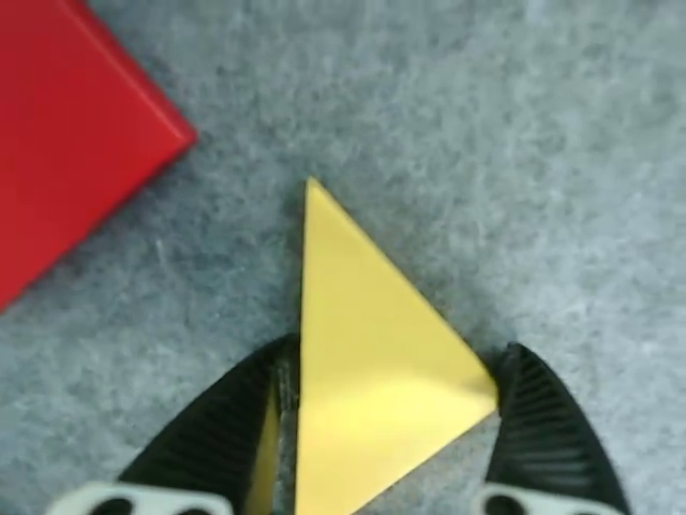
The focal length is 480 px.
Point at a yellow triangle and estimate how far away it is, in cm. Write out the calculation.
Location: (393, 385)
Endpoints: (302, 346), (472, 352)
Size in the image = sqrt((472 - 302)**2 + (352 - 346)**2) = 170 px
Actual size ~ 3.8 cm
Distance = focal length * actual size / size in the image = 480 * 3.8 / 170 = 10.7 cm
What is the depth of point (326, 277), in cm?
10.3
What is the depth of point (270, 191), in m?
0.106
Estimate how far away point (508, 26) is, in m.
0.095
